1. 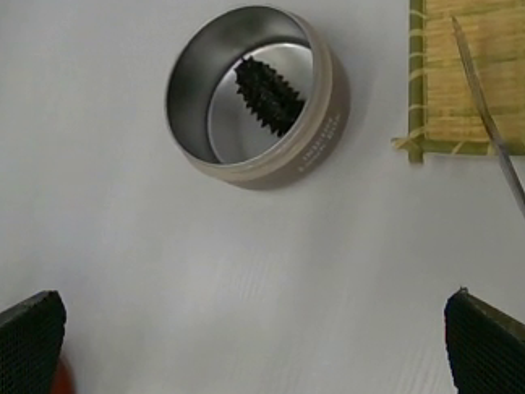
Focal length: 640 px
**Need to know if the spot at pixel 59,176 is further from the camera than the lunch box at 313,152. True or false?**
True

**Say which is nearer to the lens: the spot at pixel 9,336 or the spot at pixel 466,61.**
The spot at pixel 9,336

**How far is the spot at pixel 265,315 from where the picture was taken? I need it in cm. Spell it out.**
Forty-one centimetres

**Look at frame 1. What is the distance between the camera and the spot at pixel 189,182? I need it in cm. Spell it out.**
Forty-seven centimetres

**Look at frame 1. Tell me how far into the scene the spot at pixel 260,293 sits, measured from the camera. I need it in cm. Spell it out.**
Forty-two centimetres

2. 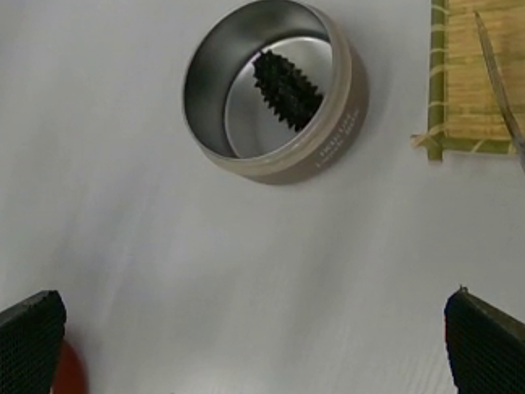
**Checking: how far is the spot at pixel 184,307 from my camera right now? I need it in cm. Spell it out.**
Forty-five centimetres

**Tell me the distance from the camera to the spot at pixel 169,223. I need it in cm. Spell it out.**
Forty-seven centimetres

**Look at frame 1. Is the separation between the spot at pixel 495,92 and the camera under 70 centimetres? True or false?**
True

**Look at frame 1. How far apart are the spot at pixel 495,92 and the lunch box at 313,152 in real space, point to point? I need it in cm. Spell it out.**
Eleven centimetres

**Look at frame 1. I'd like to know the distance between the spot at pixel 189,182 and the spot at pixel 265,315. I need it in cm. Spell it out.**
Twelve centimetres

